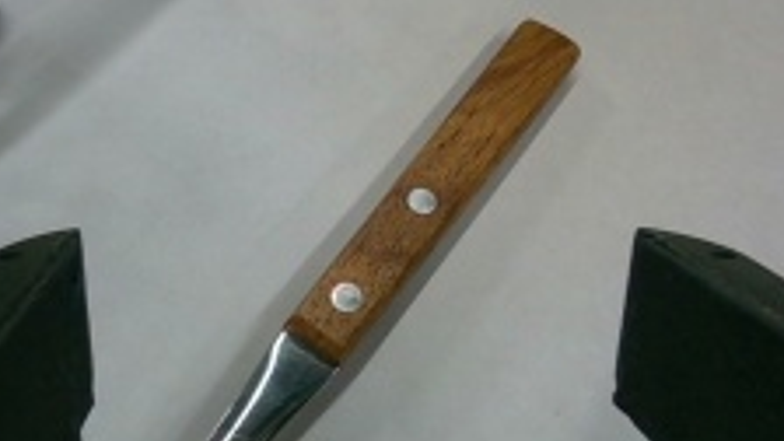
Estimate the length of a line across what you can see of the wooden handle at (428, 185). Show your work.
True size ≈ 1.4 cm
Opposite edges: (406, 168), (461, 211)
Size in pixels = √((461 - 406)² + (211 - 168)²) = 70 px
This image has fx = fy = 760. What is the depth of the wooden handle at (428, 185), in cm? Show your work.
Depth = focal length · true size / size in pixels = 760 · 1.4 / 70 = 15.2 cm
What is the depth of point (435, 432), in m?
0.144
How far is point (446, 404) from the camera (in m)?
0.147
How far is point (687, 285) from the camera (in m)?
0.085
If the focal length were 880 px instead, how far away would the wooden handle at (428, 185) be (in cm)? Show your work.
Depth = focal length · true size / size in pixels = 880 · 1.4 / 70 = 17.6 cm
